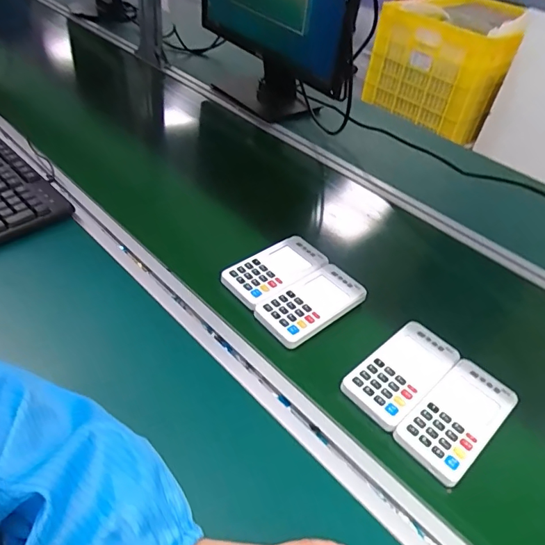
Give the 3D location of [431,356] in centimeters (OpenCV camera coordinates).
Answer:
(18.0, 9.5, 50.9)

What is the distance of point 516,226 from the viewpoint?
90.5 cm

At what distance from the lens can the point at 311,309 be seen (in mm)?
539

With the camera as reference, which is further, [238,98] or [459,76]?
[459,76]

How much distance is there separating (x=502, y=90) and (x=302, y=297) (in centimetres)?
139.0

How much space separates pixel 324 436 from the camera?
1.470 feet

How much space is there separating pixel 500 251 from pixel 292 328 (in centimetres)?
41.0

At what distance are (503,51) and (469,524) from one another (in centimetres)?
152.0

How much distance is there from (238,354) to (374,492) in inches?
7.68

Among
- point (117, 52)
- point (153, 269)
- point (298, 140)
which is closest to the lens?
point (153, 269)

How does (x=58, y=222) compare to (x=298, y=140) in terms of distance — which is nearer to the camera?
(x=58, y=222)

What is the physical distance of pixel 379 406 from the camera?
45.8cm

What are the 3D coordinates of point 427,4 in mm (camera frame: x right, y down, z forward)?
(617, -1064, 1789)

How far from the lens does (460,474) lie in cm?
41.5

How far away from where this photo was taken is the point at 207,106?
42.28 inches

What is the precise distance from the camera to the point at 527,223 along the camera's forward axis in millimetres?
888

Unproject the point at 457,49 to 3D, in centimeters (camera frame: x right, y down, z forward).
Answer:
(59.6, -72.1, 145.3)

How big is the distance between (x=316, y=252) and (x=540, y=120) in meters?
1.30

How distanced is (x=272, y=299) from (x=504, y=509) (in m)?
0.31

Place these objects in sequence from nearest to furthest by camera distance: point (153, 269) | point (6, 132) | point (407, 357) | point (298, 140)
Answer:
1. point (407, 357)
2. point (153, 269)
3. point (6, 132)
4. point (298, 140)

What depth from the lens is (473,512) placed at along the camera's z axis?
408 millimetres

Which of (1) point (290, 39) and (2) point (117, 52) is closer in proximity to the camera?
(1) point (290, 39)

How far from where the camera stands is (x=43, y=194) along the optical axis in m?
0.63
